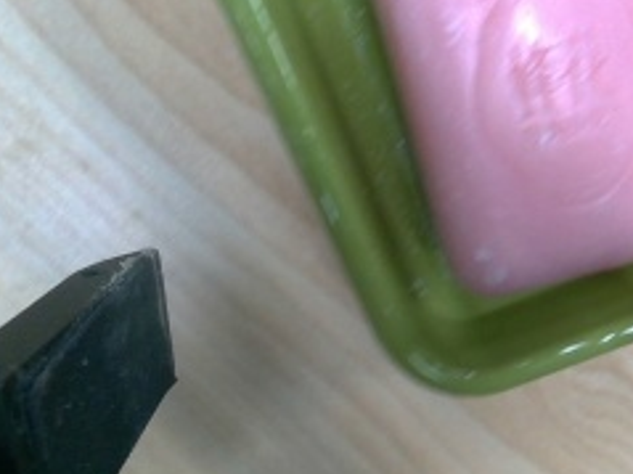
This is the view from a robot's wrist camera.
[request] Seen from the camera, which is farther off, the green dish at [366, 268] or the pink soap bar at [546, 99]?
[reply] The green dish
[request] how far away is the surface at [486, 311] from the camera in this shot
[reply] ~0.141 m
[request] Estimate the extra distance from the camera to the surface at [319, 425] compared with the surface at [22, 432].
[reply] ~0.106 m
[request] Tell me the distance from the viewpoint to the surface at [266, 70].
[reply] ~0.104 m
